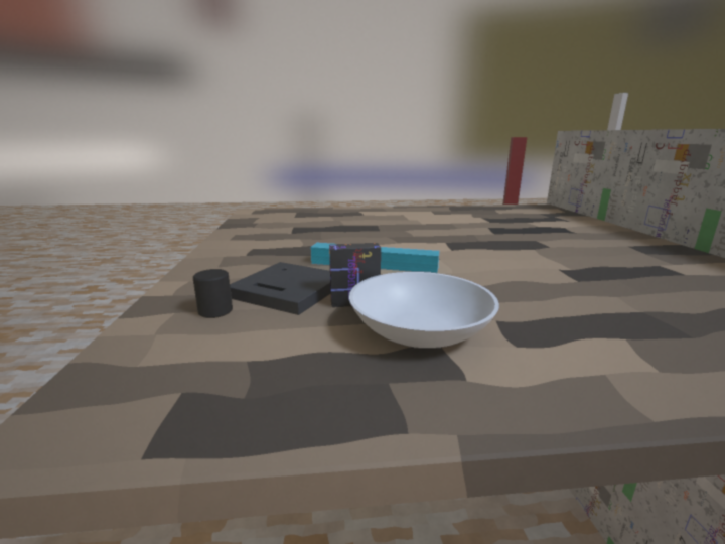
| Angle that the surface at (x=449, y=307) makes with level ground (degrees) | 36 |
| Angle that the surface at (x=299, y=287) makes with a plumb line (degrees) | 90 |
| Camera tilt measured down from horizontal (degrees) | 19 |
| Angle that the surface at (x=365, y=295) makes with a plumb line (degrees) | 33 |
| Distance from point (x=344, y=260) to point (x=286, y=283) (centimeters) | 8 |
